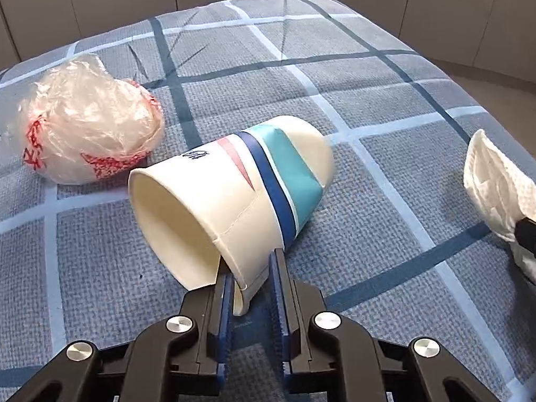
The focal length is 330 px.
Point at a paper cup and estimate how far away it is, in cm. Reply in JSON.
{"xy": [235, 199], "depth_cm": 11.9}
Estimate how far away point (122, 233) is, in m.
0.174
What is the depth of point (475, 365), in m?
0.117
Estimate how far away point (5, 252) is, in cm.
16.3
